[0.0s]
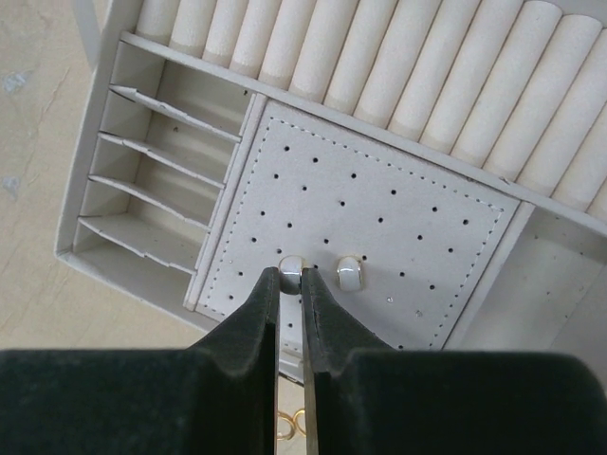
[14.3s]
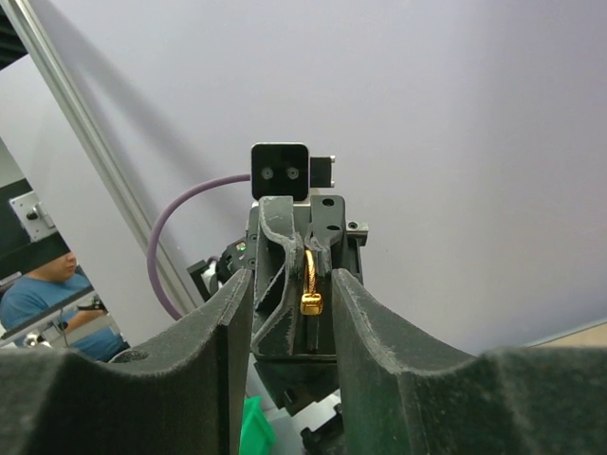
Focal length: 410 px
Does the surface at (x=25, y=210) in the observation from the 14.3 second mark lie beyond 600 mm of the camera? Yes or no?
Yes
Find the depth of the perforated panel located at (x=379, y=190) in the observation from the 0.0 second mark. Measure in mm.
158 mm
